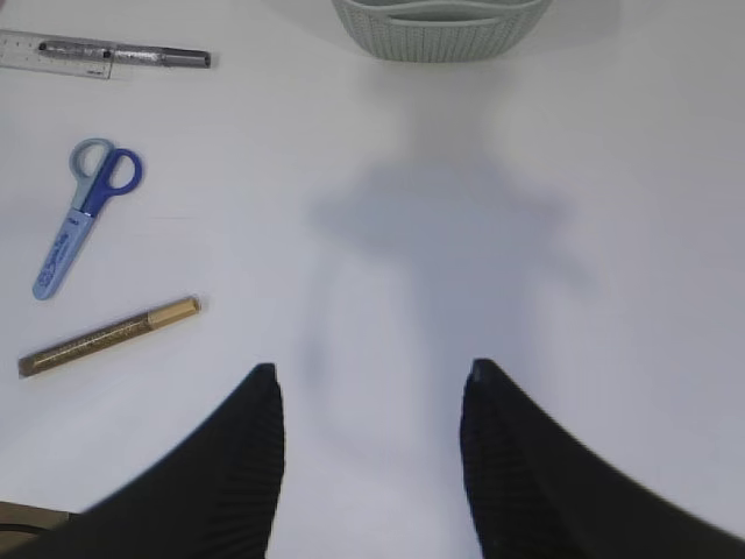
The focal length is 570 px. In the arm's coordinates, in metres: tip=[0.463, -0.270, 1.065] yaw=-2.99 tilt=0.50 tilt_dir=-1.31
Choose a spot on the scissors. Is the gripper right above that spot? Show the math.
Scissors: at (94, 191)
Going straight down, the gripper lands at: (385, 319)
Gap right in the image ≈ -0.212 m
Gap up in the image ≈ 0.094 m
Image right, in the arm's axes = (cos(yaw), sin(yaw)) = (cos(-2.99), sin(-2.99)) = (-0.989, -0.151)
Image up, in the arm's axes = (-sin(yaw), cos(yaw)) = (0.151, -0.989)
Move = gap right × image right + gap up × image up = -0.212 × (-0.989, -0.151) + 0.094 × (0.151, -0.989) = (0.224, -0.061) m
Target = tip + move = (0.463, -0.270) + (0.224, -0.061) = (0.687, -0.331) m
Length of the move = √(0.224² + (-0.061)²) = 0.232 m
Lined up (within 0.02 m)? 0.232 ≥ 0.02, so no
